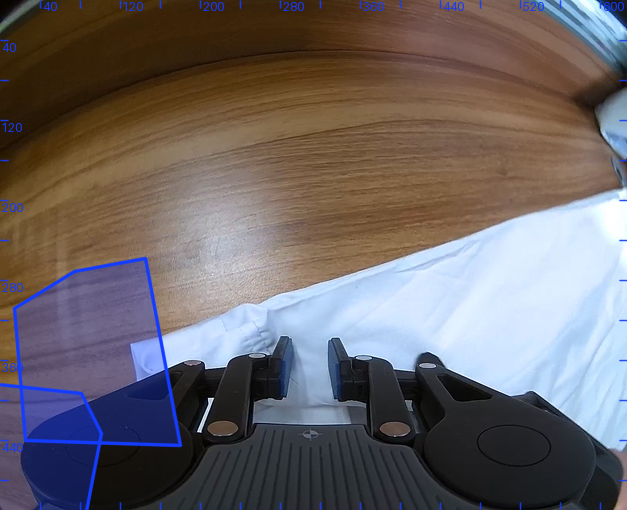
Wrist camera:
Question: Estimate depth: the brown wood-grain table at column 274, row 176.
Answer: approx. 19.2 cm

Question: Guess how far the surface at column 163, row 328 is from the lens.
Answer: approx. 16.2 cm

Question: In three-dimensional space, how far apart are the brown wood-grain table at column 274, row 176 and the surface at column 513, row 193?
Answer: approx. 21.3 cm

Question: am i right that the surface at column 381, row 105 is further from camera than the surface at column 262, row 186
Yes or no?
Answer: yes

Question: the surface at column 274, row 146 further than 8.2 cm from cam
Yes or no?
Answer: yes

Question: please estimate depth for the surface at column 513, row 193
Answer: approx. 21.8 cm

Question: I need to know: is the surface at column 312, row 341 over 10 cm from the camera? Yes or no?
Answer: yes

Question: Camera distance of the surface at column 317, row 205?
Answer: approx. 19.1 cm

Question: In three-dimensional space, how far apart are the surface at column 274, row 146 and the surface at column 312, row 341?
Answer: approx. 13.5 cm

